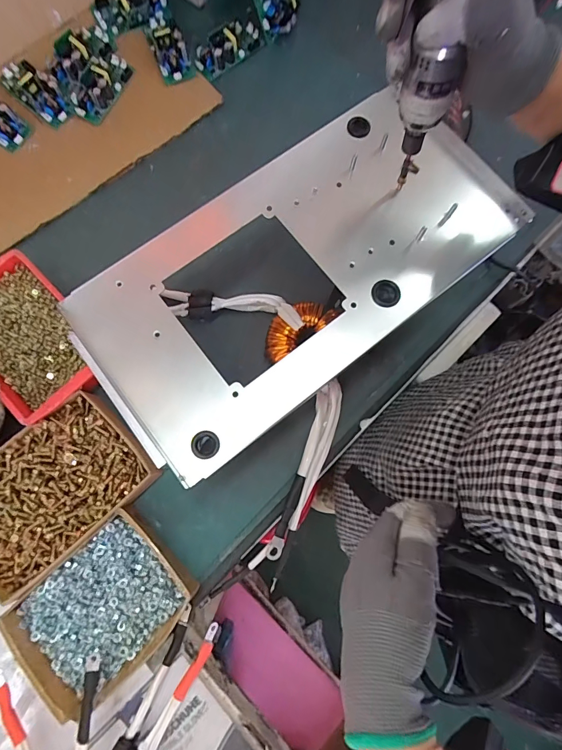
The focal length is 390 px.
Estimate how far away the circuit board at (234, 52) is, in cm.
63.5
